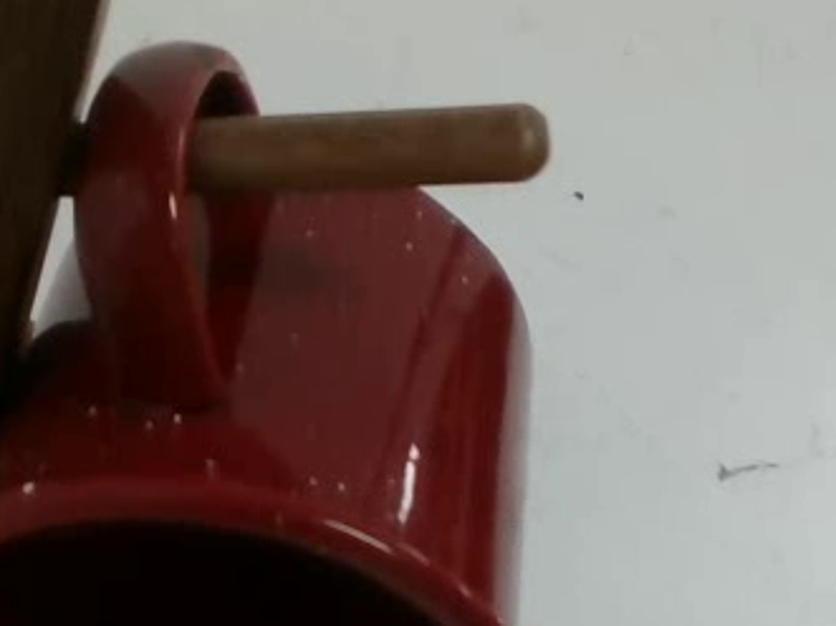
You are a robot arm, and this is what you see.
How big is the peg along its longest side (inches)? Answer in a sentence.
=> It measures roughly 1.8 inches.
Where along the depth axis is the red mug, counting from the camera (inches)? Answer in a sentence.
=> The red mug sits about 7.8 inches away.
